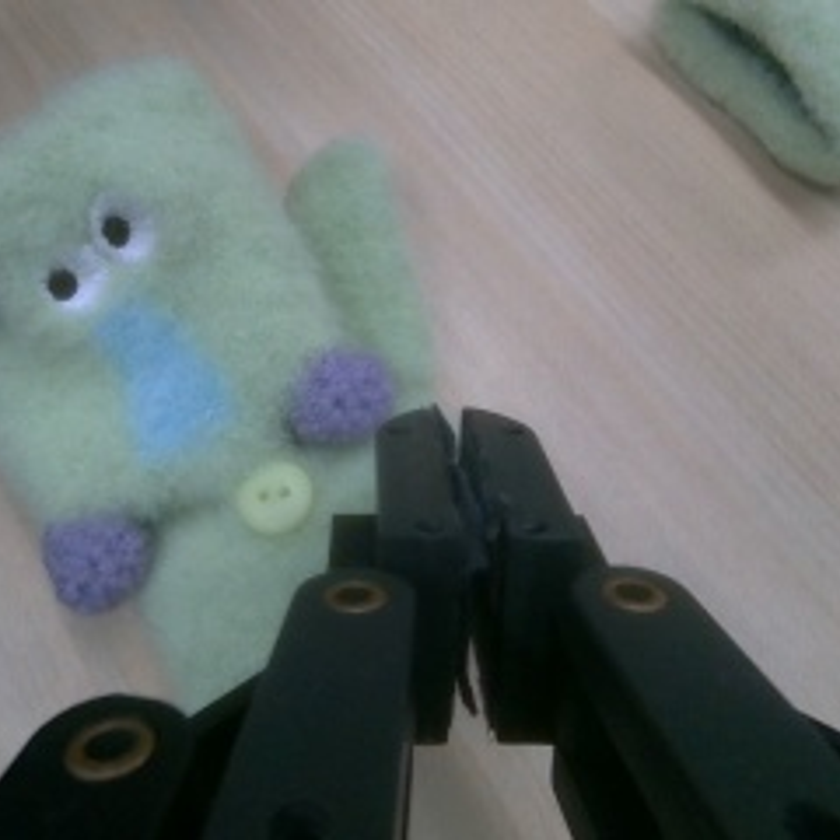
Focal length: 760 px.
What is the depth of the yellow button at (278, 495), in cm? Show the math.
True span: about 1.1 cm
Edges: (249, 525), (303, 471)
Span in pixels = sqrt((303 - 249)^2 + (525 - 471)^2) = 76 px
Distance from the camera = focal length * true span / span in pixels = 760 * 1.1 / 76 = 11.0 cm
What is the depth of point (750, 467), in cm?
13.1
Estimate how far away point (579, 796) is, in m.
0.067
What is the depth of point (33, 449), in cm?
11.5
